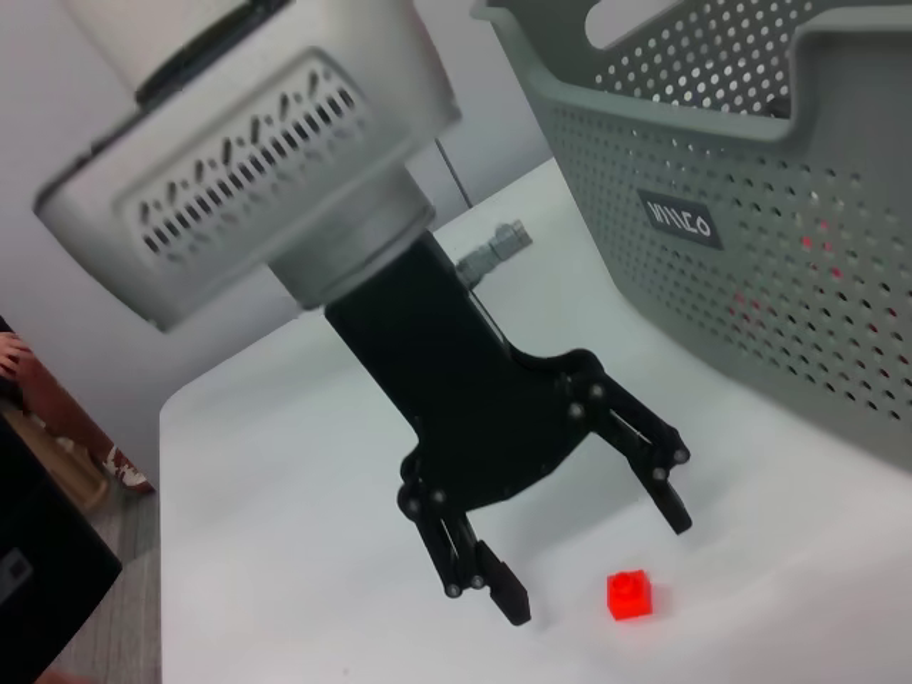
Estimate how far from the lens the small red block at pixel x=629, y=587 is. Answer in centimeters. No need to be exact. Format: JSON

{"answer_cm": 34}

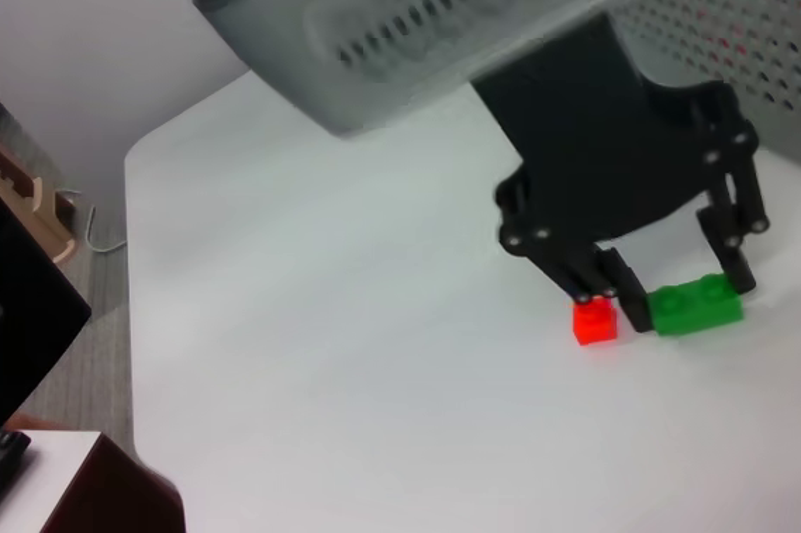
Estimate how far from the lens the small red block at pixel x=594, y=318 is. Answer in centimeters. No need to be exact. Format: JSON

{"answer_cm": 34}

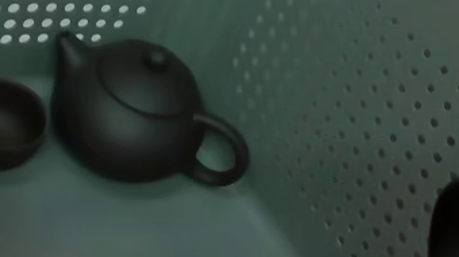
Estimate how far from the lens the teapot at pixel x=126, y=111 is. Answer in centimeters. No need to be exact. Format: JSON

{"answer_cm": 39}

